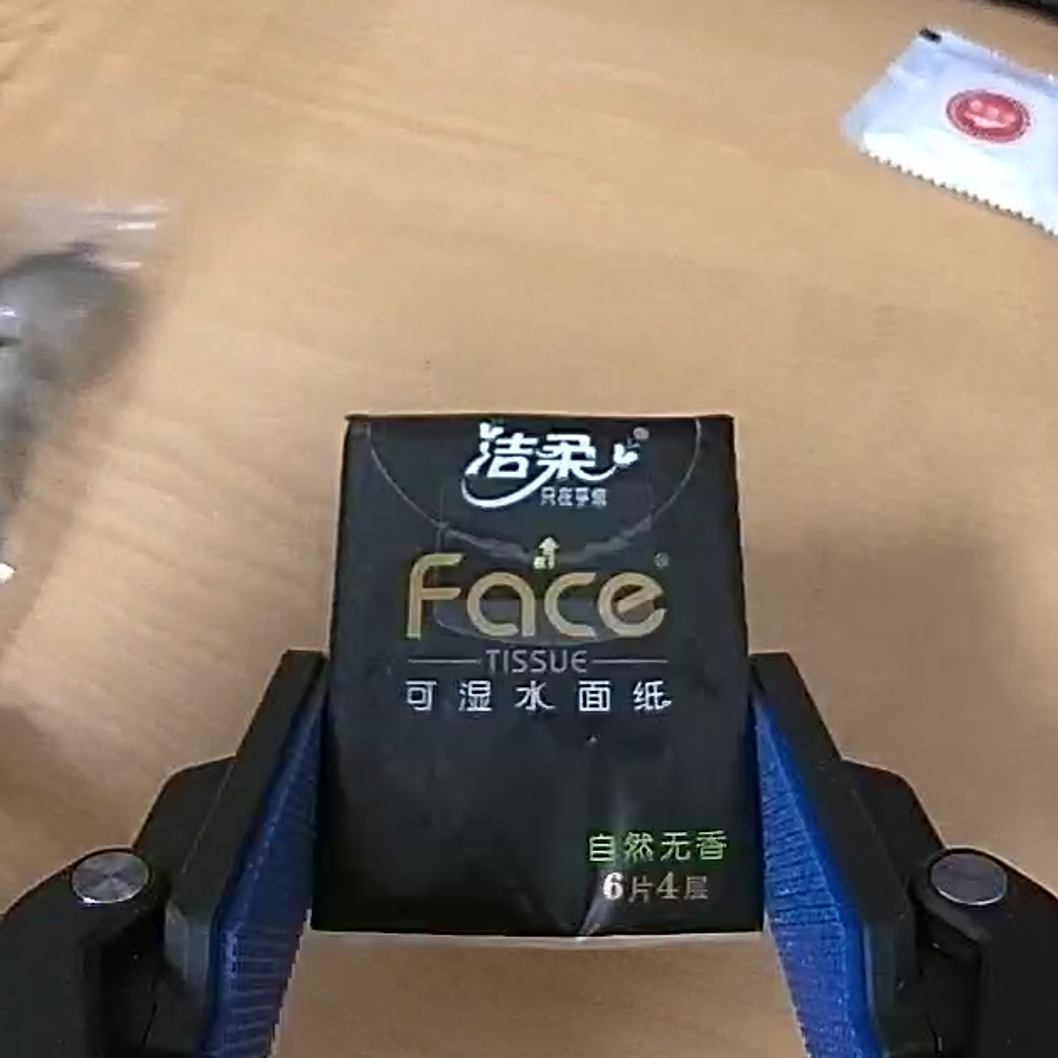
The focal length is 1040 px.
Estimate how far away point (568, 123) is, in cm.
24.9
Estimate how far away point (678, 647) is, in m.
0.109
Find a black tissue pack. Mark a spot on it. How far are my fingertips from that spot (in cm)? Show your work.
Where the fingertips would meet: at (535, 699), depth ≈ 12.9 cm
Black tissue pack: at (543, 646), depth ≈ 10.9 cm
Ahead = object depth - fingertip depth = 10.9 - 12.9 = -2.0 cm
Right of the fingertips ≈ 0.1 cm
Down from the fingertips ≈ -1.2 cm
Total distance = √(ahead² + right² + down²) = √((-2.0)² + 0.1² + (-1.2)²) = 2.3 cm
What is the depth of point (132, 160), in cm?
24.9
